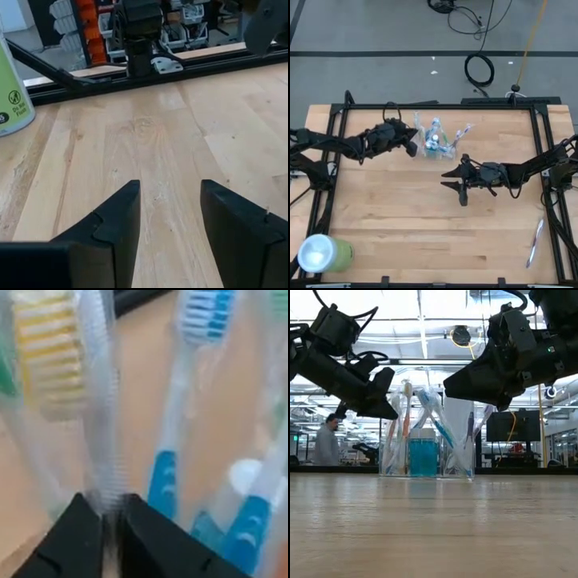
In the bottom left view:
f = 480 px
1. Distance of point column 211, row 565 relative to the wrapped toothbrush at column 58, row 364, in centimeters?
4.8
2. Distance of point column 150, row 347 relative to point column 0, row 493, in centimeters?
17.5
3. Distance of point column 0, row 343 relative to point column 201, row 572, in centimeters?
6.0
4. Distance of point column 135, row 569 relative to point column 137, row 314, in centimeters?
33.2
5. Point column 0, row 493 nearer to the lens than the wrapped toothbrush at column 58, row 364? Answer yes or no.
no
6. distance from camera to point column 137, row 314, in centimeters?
39.4
